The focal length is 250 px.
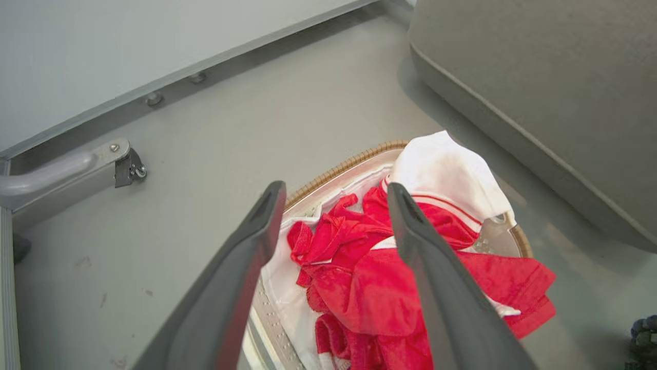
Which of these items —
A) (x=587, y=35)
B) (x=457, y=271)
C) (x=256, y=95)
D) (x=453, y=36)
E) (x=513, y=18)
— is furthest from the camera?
(x=256, y=95)

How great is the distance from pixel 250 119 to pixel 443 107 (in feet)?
1.39

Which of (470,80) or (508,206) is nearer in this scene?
(508,206)

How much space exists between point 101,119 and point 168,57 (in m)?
0.24

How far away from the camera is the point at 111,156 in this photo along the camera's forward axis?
16.33 inches

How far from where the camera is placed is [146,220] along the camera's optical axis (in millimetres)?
437

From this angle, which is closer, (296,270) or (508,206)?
(508,206)

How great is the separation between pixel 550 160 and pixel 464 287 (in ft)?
1.40

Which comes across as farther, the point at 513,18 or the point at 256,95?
the point at 256,95

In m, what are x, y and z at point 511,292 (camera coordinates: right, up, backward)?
(0.183, -0.116, -0.242)

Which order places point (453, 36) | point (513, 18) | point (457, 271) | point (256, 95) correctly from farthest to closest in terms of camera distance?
point (256, 95) → point (453, 36) → point (513, 18) → point (457, 271)

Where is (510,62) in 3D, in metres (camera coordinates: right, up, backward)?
(0.250, 0.157, -0.334)

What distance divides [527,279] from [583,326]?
0.799 ft

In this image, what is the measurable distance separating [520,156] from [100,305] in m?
0.73

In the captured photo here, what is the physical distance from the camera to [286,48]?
0.65 m

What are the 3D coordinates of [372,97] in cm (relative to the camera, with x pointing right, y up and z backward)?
(10.0, 17.8, -56.5)

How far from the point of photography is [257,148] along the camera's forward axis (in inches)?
19.88

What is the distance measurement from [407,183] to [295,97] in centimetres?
35.6

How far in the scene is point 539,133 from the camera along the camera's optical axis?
1.160 feet

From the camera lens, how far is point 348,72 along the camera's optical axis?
60.5 cm

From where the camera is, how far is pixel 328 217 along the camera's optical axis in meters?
0.32

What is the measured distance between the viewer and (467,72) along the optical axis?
39.8 centimetres

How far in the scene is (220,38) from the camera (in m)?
0.50
